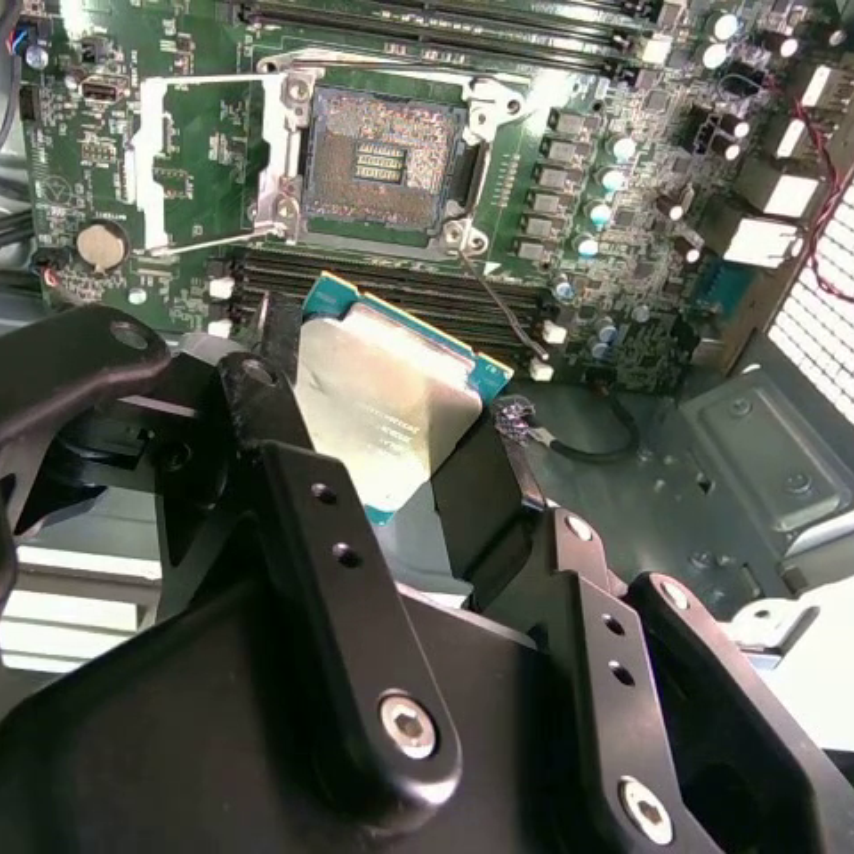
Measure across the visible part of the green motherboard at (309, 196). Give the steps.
Physical span ≈ 28.7 cm
Opposite edges: (34, 196), (732, 196)
Span in pixels = 732 - 34 = 698 px
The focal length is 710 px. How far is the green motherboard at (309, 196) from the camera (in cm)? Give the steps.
Depth = focal length × physical span / span in pixels = 710 × 28.7 / 698 = 29.2 cm
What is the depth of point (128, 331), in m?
0.107
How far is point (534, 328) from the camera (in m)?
0.320
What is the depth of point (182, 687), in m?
0.065
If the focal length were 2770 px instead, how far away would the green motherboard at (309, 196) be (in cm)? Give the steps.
Depth = focal length × physical span / span in pixels = 2770 × 28.7 / 698 = 113.9 cm
